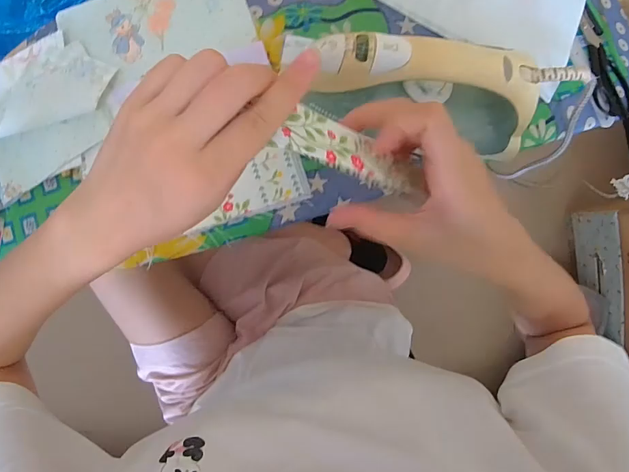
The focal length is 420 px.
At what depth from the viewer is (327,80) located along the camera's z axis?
318 mm

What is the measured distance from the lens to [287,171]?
0.39m

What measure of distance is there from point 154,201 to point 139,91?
0.180 feet

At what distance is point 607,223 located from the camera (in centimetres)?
76.9

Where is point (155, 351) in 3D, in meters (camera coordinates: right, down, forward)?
(-0.199, 0.151, 0.496)

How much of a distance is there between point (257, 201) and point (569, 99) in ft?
1.22

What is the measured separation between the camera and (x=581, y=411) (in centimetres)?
22.4

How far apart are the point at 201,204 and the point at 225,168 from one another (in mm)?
22

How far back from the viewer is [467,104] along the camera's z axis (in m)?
0.34

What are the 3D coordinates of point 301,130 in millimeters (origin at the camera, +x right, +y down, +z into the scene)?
(-6, -52, 203)

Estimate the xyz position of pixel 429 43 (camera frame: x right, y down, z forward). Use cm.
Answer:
(8.7, -14.0, 28.0)

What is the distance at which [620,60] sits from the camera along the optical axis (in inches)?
15.56

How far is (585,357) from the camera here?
25.7 centimetres

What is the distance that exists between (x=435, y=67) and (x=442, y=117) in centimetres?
10.6

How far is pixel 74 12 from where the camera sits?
34.6 centimetres

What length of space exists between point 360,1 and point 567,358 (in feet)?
1.25

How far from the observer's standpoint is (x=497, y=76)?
28.4cm
